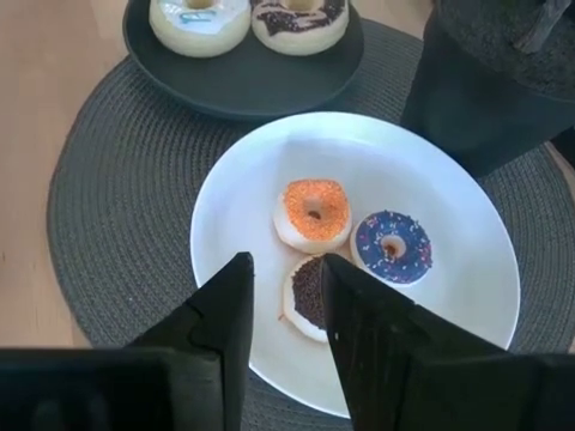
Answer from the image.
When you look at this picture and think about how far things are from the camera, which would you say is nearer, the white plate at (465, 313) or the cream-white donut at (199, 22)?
the white plate
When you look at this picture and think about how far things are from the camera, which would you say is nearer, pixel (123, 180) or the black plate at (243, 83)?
pixel (123, 180)
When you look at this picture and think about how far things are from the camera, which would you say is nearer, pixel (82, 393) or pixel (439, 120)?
pixel (82, 393)
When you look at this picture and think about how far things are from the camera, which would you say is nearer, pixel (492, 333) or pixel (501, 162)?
pixel (492, 333)
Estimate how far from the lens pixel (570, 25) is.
25.5 cm
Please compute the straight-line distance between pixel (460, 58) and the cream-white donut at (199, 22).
18.4 cm
